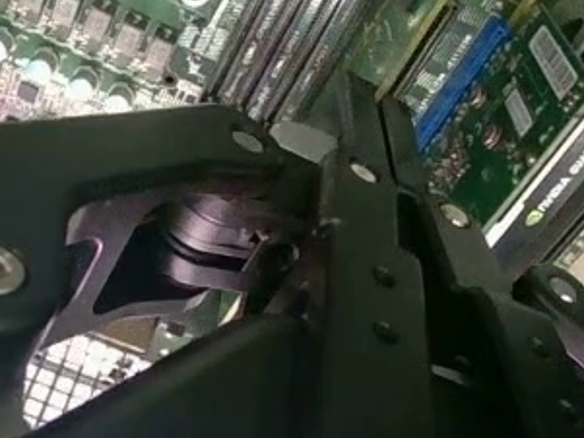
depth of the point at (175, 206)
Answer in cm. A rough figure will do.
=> 11 centimeters from the camera.
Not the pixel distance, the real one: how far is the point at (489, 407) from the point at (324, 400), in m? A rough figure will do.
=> Best guess: 0.03 meters.
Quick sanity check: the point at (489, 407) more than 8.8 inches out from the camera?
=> no
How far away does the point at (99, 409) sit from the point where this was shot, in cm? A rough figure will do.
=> 7 centimeters from the camera.
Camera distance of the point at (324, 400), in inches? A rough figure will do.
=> Depth: 3 inches.
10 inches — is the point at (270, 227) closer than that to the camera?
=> yes
